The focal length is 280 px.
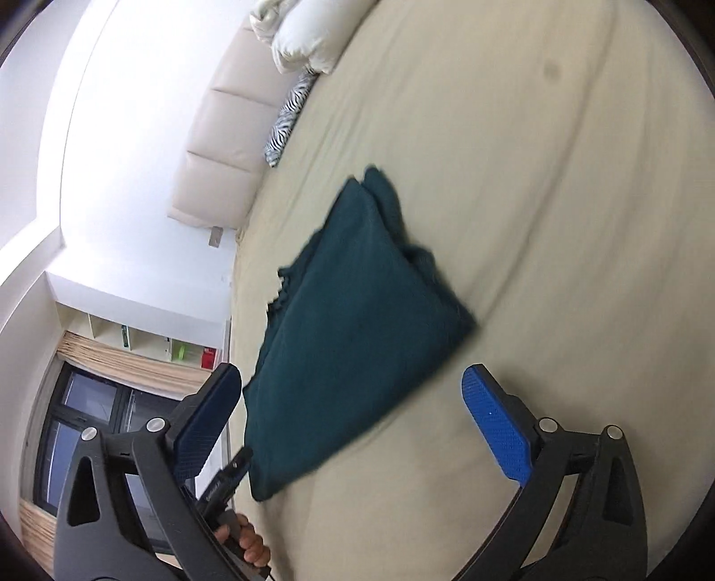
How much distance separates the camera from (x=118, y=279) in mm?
1730

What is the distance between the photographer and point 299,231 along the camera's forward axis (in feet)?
1.957

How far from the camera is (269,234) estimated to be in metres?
0.931

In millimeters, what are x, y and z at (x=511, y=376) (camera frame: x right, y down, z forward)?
(90, 49, 137)

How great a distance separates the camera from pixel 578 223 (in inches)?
4.63

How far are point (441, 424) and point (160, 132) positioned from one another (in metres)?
2.252

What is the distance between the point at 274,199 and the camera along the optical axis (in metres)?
1.054

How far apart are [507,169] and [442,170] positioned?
0.075 m

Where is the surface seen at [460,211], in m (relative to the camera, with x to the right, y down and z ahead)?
(0.084, -0.065, 0.207)

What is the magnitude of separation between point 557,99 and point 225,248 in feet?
7.554

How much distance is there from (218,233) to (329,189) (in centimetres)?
182.5

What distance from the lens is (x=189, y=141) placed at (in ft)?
4.688

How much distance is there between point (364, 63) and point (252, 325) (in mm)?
831

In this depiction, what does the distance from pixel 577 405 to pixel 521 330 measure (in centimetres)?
5.7

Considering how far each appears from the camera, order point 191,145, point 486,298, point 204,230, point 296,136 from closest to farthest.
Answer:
1. point 486,298
2. point 296,136
3. point 191,145
4. point 204,230

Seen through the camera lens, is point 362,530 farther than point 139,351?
No

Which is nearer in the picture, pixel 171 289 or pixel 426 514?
pixel 426 514

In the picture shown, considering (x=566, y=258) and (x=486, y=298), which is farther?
(x=486, y=298)

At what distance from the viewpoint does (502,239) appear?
167 millimetres

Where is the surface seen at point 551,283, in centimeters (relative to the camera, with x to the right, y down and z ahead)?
(11.1, -0.5, 13.0)

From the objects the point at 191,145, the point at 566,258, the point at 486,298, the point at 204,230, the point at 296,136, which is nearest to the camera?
the point at 566,258

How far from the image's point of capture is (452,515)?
132 mm

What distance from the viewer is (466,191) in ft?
0.668
